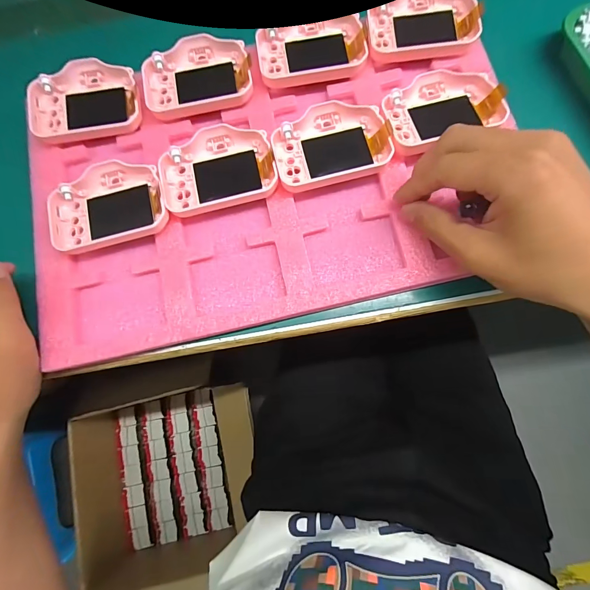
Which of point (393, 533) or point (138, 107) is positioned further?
point (393, 533)

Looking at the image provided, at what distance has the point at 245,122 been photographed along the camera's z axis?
270mm

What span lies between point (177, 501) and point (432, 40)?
41.18 inches

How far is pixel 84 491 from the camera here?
2.488ft

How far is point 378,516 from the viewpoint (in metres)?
0.33

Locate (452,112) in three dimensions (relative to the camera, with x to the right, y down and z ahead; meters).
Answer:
(0.122, -0.141, 0.266)

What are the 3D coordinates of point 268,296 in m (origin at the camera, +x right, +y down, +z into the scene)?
(-0.019, 0.001, 0.247)

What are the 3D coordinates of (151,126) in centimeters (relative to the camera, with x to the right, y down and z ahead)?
(-11.4, -13.4, 27.2)

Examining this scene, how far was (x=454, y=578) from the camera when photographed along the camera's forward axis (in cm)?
29.5

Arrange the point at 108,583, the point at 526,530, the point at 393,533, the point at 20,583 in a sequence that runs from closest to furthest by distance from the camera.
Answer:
the point at 20,583
the point at 393,533
the point at 526,530
the point at 108,583

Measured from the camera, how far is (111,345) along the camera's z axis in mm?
244

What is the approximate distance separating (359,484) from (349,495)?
1.4 centimetres

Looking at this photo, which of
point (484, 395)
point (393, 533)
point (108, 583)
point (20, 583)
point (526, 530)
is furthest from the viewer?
point (108, 583)

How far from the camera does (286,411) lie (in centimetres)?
45.0

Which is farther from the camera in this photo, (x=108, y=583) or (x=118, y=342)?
(x=108, y=583)

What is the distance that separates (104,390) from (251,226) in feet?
2.42

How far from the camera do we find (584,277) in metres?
0.17

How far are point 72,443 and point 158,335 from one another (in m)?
0.72

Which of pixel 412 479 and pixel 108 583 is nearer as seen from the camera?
pixel 412 479

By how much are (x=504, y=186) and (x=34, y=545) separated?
386 millimetres

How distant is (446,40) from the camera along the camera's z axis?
0.27 m

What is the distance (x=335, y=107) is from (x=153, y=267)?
18.0cm

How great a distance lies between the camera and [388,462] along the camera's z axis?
0.35 m
